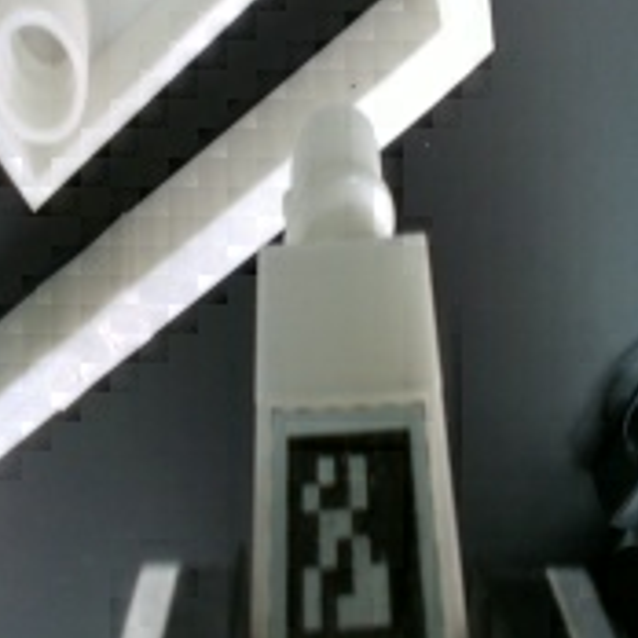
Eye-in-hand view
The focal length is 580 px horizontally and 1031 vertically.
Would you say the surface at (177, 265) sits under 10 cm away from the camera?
no
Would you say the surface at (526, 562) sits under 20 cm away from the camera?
no
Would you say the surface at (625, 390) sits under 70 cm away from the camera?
yes
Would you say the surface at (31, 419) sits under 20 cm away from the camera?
no
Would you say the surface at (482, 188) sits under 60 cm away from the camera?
yes
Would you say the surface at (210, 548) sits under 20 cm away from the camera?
no
